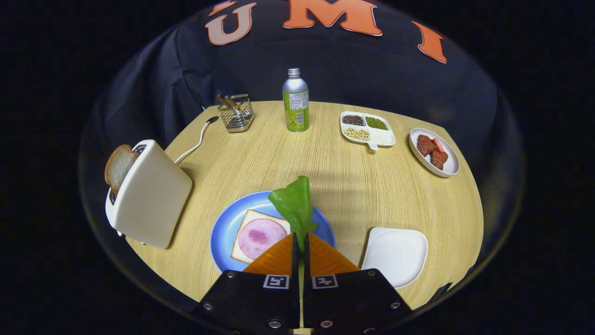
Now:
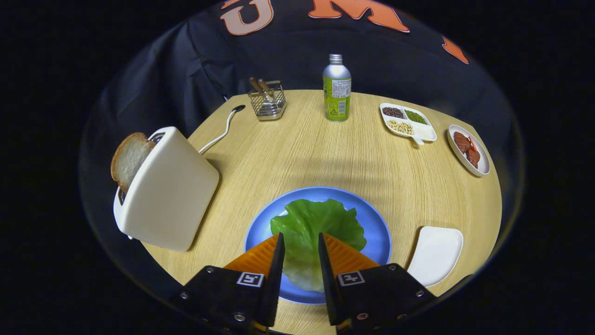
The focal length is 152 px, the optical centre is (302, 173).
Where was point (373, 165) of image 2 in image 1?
[324, 171]
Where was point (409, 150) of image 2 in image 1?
[364, 156]
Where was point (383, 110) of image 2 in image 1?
[343, 118]
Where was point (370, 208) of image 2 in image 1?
[316, 211]
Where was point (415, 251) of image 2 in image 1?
[366, 253]
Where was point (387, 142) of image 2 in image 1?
[342, 149]
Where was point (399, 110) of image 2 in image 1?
[360, 118]
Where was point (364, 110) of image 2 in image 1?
[325, 119]
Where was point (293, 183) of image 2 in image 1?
[252, 188]
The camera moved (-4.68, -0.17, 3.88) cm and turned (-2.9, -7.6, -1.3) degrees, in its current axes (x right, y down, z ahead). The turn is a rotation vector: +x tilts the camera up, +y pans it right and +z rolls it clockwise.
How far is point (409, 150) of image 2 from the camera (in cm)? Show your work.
In image 1: (364, 156)
Lens distortion: too large to triangulate
Depth by eye ~ 28.1 cm
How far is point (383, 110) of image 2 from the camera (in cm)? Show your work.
In image 1: (343, 118)
Lens distortion: too large to triangulate
Depth by eye ~ 36.6 cm
